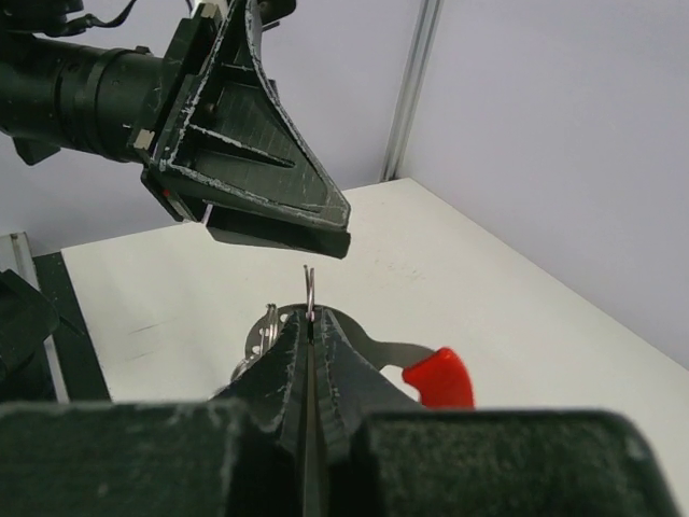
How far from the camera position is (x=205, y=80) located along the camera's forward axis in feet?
0.66

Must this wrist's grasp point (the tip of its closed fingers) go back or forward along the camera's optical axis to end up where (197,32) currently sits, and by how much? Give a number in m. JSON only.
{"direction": "forward", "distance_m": 0.063}

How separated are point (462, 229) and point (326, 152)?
0.30m

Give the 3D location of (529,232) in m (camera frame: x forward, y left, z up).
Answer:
(0.831, -0.321, 0.046)

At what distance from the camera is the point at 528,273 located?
810 mm

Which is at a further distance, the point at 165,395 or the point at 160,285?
the point at 160,285

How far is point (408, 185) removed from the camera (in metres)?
1.00

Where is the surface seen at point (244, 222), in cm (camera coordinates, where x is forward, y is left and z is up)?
(23.6, 5.1, 1.8)

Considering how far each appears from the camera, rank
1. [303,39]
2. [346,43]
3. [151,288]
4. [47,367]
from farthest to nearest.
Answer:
[346,43], [303,39], [151,288], [47,367]

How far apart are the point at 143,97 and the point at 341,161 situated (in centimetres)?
76.3

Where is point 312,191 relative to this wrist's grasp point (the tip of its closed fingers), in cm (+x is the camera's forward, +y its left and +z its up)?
(5.2, 0.3, 4.8)

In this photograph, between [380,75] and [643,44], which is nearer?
[643,44]

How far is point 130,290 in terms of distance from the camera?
2.012ft

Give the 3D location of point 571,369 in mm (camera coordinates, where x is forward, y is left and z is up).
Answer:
(640, -303, -150)

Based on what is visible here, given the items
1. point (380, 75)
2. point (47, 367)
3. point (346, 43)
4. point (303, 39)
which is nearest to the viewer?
point (47, 367)

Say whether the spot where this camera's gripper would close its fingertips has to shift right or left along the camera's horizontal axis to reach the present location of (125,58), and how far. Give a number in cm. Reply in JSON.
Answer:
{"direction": "left", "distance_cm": 9.7}

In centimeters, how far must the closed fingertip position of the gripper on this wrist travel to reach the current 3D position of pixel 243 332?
46.3

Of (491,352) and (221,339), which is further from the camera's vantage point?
(491,352)

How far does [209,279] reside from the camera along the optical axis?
25.89 inches

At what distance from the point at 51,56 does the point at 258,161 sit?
0.12 metres

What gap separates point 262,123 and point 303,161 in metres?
0.03

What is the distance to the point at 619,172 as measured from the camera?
691mm

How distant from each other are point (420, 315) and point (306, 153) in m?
0.50

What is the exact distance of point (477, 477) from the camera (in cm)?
3.0

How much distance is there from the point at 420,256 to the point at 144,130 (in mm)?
636

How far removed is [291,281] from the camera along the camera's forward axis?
0.69 metres

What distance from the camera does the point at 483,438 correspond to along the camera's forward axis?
1.27 inches
